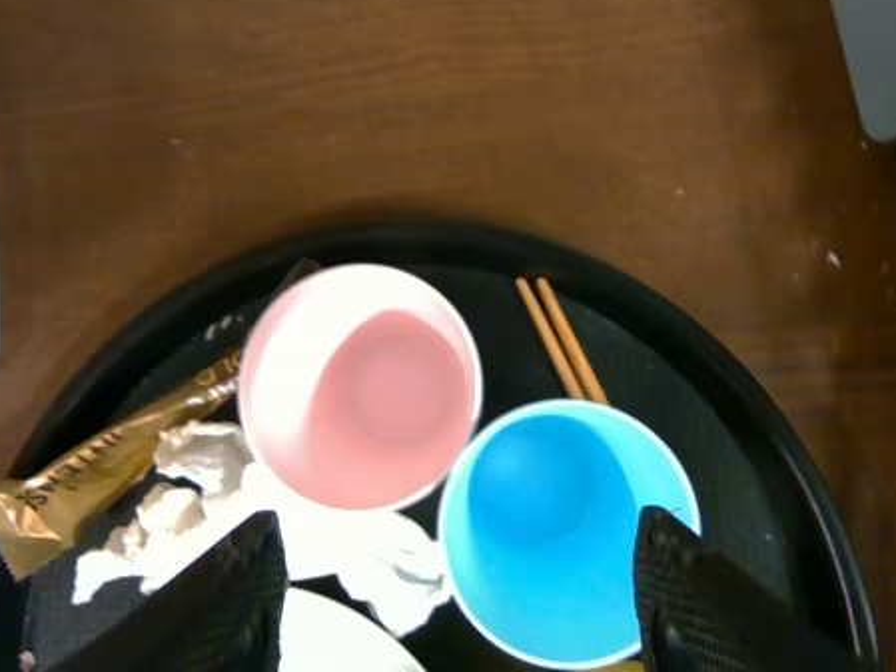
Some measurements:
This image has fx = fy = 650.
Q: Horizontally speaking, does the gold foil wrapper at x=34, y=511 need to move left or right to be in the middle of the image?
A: Right
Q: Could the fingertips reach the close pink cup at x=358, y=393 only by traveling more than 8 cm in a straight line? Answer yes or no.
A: Yes
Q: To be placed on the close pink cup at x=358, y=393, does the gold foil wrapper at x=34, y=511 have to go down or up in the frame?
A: Up
